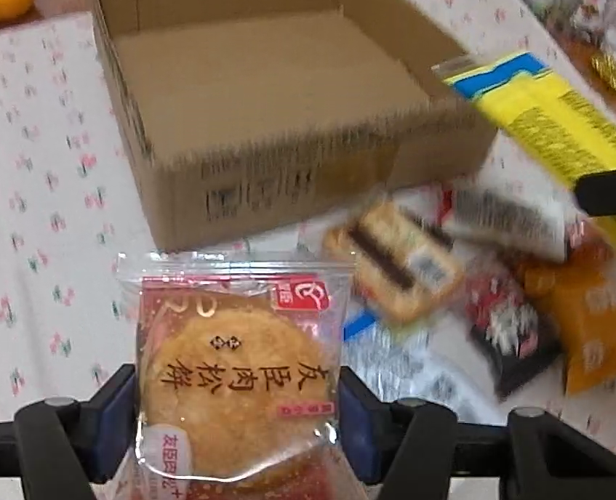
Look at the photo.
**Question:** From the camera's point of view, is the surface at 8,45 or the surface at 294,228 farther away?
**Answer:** the surface at 8,45

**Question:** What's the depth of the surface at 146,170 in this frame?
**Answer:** ~26.2 centimeters

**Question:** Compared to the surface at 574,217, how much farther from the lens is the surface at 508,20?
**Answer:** ~16.7 centimeters

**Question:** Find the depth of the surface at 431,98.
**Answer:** ~43.2 centimeters

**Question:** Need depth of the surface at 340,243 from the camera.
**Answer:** ~32.0 centimeters

